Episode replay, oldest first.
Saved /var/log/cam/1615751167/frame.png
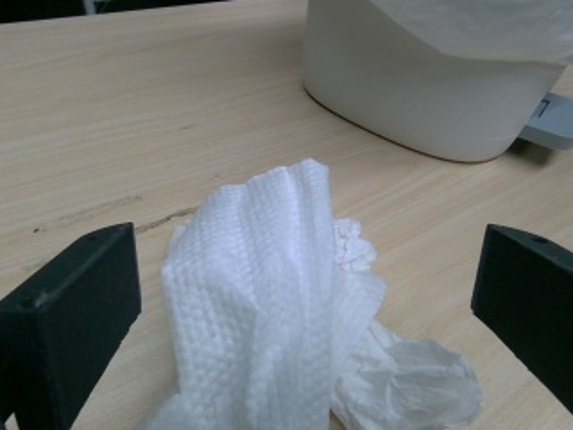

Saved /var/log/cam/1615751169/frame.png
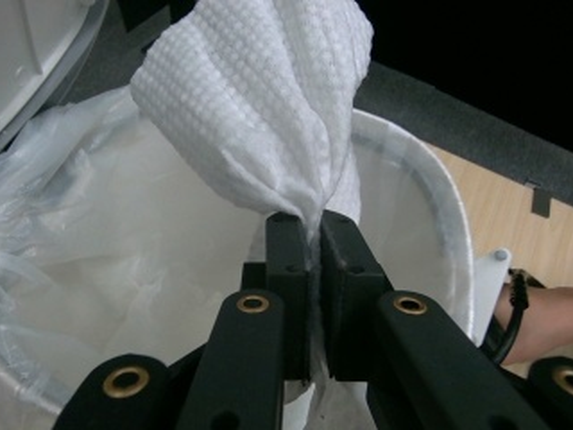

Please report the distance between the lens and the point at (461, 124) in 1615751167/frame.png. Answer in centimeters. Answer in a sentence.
It's about 25.5 cm away.
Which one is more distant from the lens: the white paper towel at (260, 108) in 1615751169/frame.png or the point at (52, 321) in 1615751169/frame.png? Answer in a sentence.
The point at (52, 321) in 1615751169/frame.png sits farther back.
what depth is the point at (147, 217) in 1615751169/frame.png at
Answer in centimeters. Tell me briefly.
25.9 cm or so.
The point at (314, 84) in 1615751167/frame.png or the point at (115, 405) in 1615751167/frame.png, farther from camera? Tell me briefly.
The point at (314, 84) in 1615751167/frame.png, I'd say.
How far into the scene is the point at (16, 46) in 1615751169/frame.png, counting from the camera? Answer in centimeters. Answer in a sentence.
The point at (16, 46) in 1615751169/frame.png sits about 15.4 cm away.
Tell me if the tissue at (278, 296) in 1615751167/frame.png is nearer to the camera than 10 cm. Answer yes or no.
No
